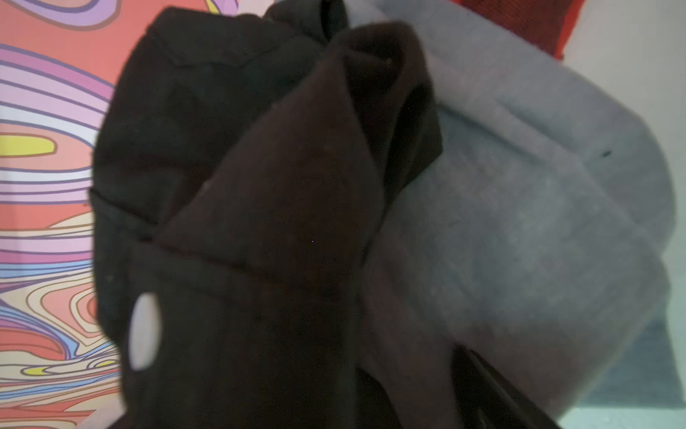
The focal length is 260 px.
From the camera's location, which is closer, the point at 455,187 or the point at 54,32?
the point at 455,187

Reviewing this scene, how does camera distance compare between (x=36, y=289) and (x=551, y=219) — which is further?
(x=36, y=289)

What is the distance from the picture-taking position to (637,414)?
9.4 centimetres

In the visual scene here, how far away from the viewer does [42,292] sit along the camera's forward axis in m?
0.404

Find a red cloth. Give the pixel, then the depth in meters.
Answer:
(518, 15), 0.107 meters

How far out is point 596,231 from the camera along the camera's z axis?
3.12 inches

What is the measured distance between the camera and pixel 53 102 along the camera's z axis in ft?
0.971

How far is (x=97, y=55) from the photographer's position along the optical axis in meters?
0.297

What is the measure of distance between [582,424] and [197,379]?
0.144 m

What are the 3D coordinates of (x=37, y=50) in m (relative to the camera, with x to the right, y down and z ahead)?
(-0.327, -0.163, 0.270)

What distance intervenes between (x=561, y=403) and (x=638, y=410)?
0.046 metres

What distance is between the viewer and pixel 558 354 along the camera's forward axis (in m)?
0.077

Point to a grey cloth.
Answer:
(518, 227)

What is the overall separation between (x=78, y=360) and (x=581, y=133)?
814mm

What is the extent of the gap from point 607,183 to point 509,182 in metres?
0.027

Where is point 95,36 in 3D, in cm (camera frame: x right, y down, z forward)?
(-28.0, -18.8, 28.8)

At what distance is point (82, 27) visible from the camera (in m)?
0.279

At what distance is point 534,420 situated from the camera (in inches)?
2.32

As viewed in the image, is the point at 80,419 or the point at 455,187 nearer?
the point at 455,187
